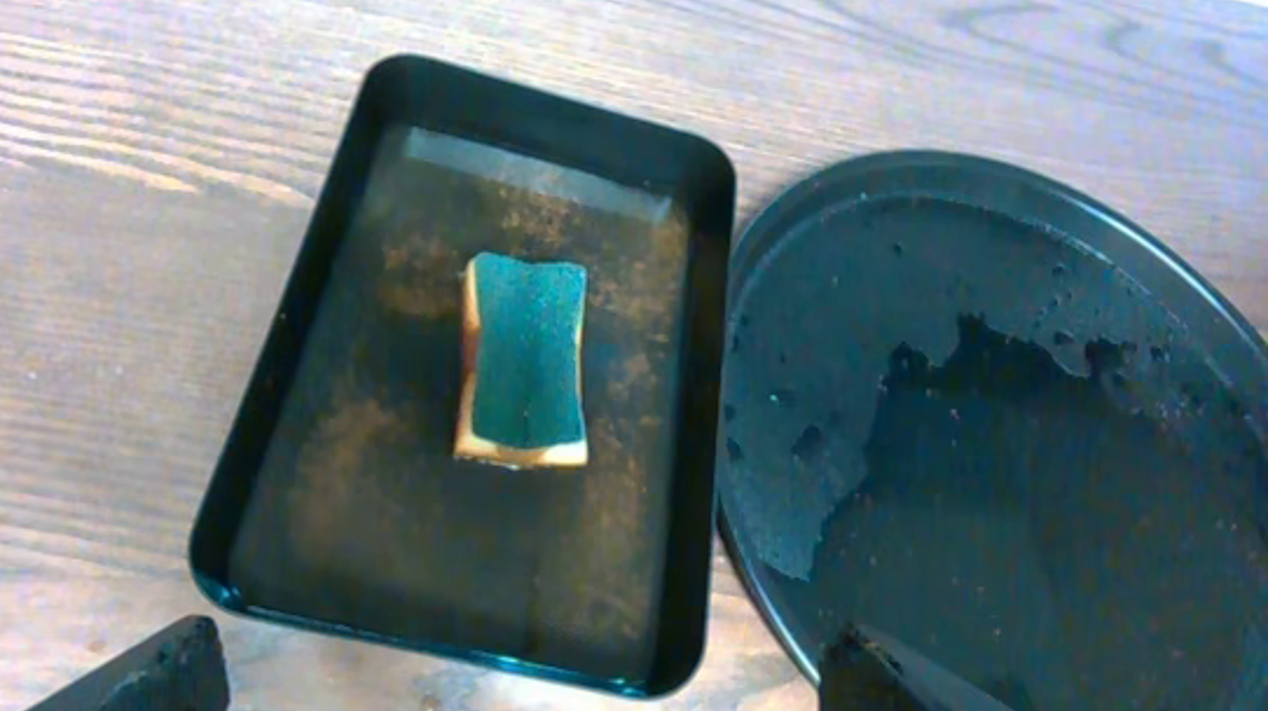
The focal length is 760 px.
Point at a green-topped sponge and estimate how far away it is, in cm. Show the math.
Location: (522, 429)
Edges: (519, 466), (530, 266)
Apparent size = √((530 - 519)² + (466 - 266)²) = 200 px
Physical size ≈ 8.9 cm
Distance from the camera = focal length · physical size / apparent size = 760 · 8.9 / 200 = 33.8 cm
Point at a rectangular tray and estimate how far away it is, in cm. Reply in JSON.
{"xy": [532, 574], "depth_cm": 31.1}
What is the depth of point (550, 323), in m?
0.327
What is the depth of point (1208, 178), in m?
0.512
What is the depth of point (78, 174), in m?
0.350
